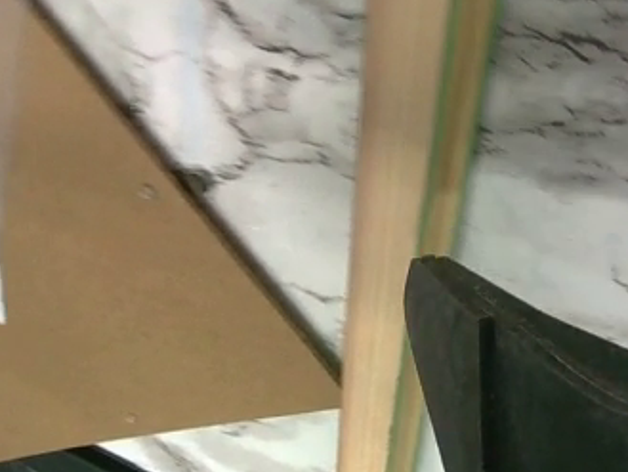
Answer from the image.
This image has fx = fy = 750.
[request] From where this photo was taken, how far away is the surface at (539, 226)? Round it.
[reply] ~18 centimetres.
[request] depth from camera for the surface at (518, 404)
Round it.
[reply] ~10 centimetres.
[request] how far between the surface at (90, 85) and the surface at (413, 178)
Round it.
[reply] ~9 centimetres.
[request] Which of these two is further from the camera: the surface at (90, 85), the surface at (413, 178)?
[reply] The surface at (90, 85).
[request] Depth-wise, how much farther is the surface at (203, 467) than the surface at (170, 341)? Round it.
[reply] ~6 centimetres.
[request] How far does the surface at (6, 21) lie from the point of view of this shot? Round it.
[reply] ~20 centimetres.
[request] Estimate, in the real 3D scene, the distance from the surface at (6, 21) to the surface at (203, 467). Round it.
[reply] ~20 centimetres.
[request] Report the point-to-point distance between the surface at (518, 404) and the surface at (539, 226). Round it.
[reply] ~8 centimetres.
